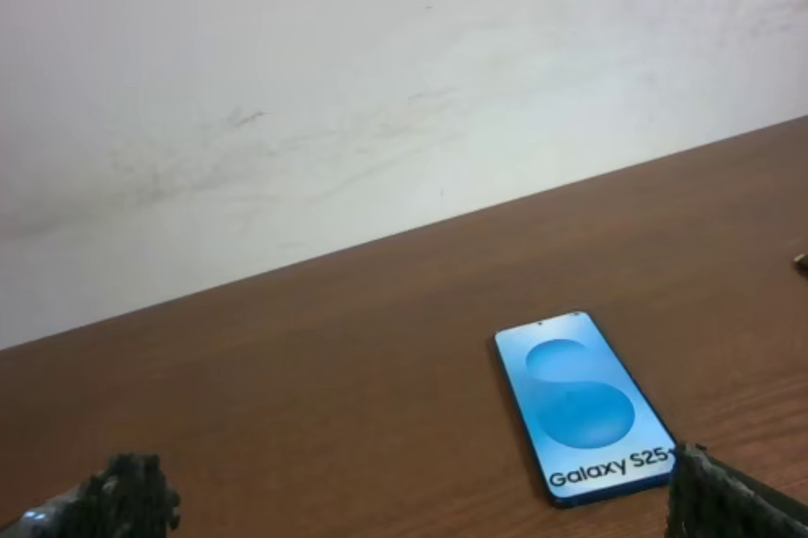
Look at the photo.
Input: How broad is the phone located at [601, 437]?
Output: 2.9 in
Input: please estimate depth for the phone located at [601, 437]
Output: 11.9 in
